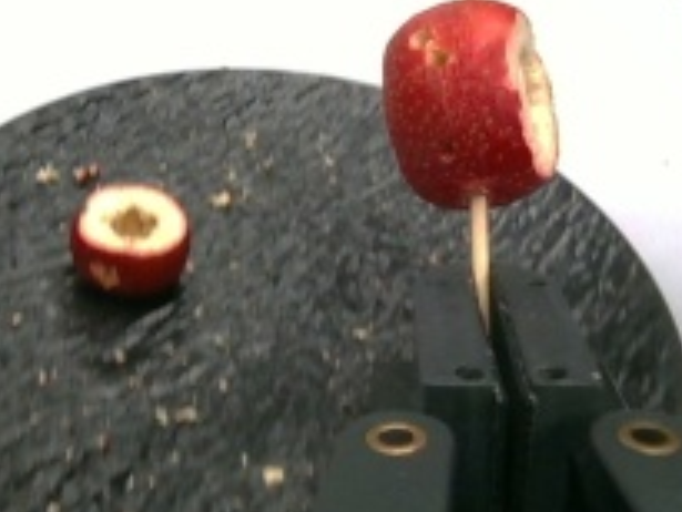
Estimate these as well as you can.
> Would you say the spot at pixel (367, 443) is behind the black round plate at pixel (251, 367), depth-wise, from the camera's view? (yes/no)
no
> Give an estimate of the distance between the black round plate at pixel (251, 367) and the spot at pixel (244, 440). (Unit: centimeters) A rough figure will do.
about 2 cm
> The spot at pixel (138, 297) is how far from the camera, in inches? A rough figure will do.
about 8 in
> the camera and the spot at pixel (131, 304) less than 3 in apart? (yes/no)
no
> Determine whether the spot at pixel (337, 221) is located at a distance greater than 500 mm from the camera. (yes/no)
no
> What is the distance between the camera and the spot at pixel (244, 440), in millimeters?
about 169 mm
